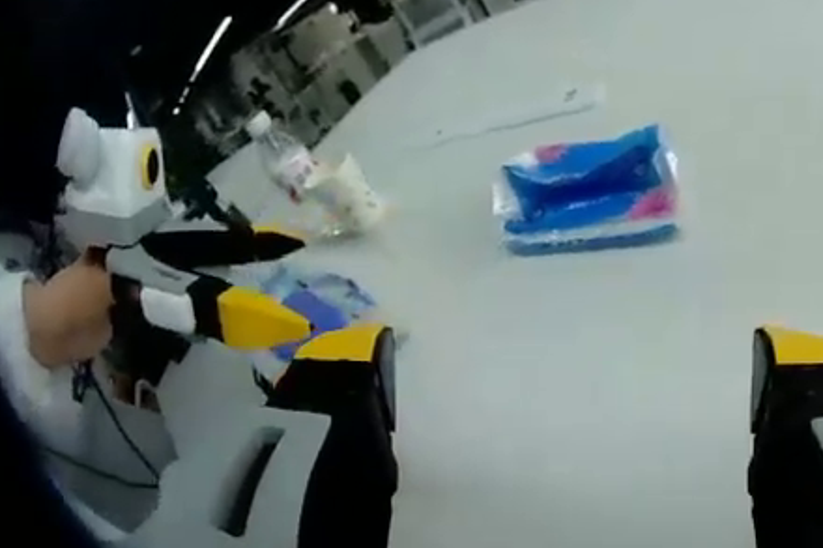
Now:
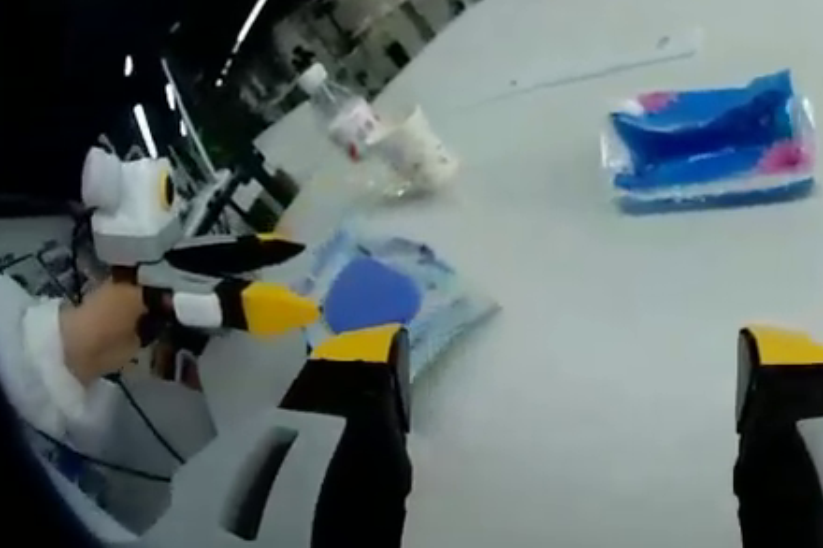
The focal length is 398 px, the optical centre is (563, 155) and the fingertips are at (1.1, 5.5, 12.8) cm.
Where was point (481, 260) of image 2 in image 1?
[399, 295]
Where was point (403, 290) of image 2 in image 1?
[332, 320]
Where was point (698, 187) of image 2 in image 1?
[574, 232]
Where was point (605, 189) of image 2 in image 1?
[498, 234]
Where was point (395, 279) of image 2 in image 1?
[326, 310]
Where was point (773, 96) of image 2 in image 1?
[640, 151]
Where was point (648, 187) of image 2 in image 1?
[533, 232]
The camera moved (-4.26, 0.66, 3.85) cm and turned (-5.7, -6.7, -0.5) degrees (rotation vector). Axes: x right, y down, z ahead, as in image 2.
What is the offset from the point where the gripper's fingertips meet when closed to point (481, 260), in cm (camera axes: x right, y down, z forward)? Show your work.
Same point in image 1: (399, 295)
Lens distortion: too large to triangulate
Depth ≈ 28.8 cm
Right of the camera ≈ -6.2 cm
Down from the camera ≈ 8.0 cm
From the fingertips = (right, down, depth) − fingertips = (-6.2, 8.0, 28.8) − (1.1, 5.5, 12.8) = (-7.3, 2.5, 16.0) cm
Between the fingers? no
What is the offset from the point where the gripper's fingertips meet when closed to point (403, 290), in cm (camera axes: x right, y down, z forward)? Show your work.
Same point in image 1: (332, 320)
Lens distortion: too large to triangulate
Depth ≈ 26.8 cm
Right of the camera ≈ -12.0 cm
Down from the camera ≈ 10.2 cm
From the fingertips = (right, down, depth) − fingertips = (-12.0, 10.2, 26.8) − (1.1, 5.5, 12.8) = (-13.1, 4.7, 14.0) cm
Between the fingers? no
